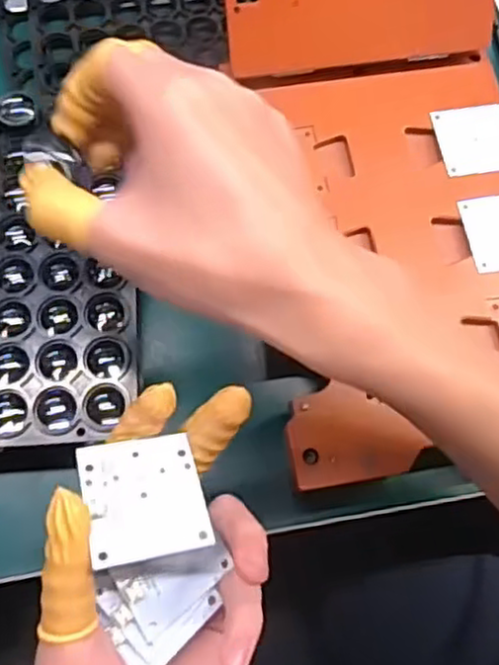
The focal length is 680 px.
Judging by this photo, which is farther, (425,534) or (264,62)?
(425,534)

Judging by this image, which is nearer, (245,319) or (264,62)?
(245,319)

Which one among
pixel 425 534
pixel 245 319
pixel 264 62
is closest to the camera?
pixel 245 319

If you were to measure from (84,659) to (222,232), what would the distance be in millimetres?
153

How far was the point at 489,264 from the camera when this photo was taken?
37.5 centimetres

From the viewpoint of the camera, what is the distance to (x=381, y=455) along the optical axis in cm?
34.6

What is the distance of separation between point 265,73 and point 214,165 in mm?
180

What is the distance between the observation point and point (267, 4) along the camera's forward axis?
0.361 meters

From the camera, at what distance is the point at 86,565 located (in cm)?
24.5

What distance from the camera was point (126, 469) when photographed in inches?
10.59

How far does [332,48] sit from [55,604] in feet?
1.042

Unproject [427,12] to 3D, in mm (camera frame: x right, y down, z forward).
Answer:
(105, -190, 384)

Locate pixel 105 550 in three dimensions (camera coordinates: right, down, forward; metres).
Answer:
(-0.051, 0.075, 0.248)

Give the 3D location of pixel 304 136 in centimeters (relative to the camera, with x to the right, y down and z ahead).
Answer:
(3.2, -11.6, 38.9)

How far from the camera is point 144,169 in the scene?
23.2 cm

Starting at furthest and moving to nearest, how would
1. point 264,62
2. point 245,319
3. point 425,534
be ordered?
1. point 425,534
2. point 264,62
3. point 245,319

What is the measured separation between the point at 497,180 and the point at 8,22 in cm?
32.7

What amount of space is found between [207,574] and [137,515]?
0.046 metres

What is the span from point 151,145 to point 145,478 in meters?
0.126

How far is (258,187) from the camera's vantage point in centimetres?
23.5

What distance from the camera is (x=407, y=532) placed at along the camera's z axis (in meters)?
0.480

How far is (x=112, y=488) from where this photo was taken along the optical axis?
10.34 inches
